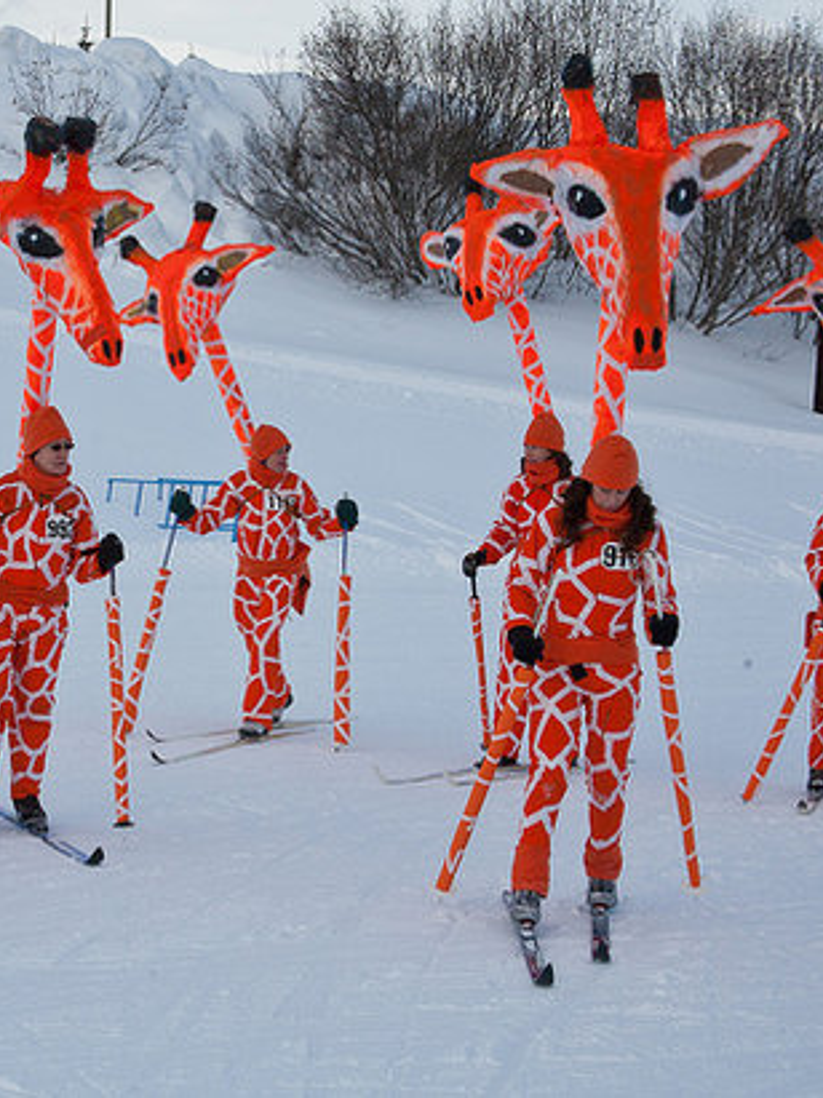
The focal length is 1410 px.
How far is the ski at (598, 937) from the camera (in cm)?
550.8
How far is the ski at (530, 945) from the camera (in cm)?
532.4
